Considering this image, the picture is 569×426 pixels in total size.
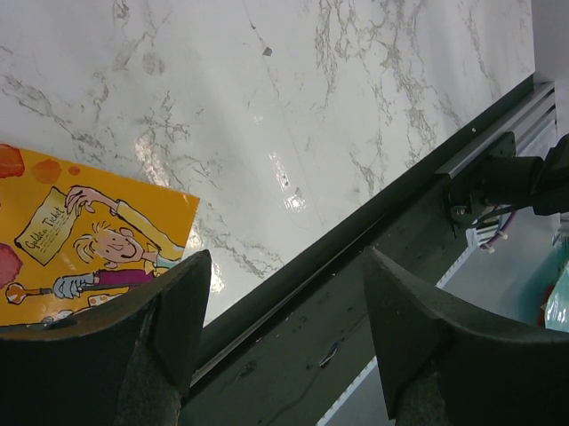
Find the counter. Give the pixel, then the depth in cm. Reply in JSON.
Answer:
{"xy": [311, 89], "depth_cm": 28.1}

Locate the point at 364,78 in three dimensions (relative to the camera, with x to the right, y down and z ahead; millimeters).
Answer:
(69, -125, 317)

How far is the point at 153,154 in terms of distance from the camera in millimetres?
211

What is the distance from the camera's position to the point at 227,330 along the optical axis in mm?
261

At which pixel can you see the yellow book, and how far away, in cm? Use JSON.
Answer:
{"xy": [89, 240], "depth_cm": 17.5}

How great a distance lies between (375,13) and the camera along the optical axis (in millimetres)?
317

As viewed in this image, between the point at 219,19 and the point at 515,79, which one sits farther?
the point at 515,79

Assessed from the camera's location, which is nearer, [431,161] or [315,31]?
[315,31]

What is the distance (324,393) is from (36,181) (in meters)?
0.284

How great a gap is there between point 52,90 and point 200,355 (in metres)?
0.190

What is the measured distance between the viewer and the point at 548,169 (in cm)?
38.1

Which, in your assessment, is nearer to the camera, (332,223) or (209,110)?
(209,110)

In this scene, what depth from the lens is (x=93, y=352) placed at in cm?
6.1

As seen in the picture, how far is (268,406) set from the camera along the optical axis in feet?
0.926

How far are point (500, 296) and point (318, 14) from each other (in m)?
0.507

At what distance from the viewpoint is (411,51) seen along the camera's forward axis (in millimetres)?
355

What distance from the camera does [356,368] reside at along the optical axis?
34.4 centimetres

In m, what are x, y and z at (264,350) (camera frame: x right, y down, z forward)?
(-0.020, 0.109, 0.278)

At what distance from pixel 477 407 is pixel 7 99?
0.721 ft
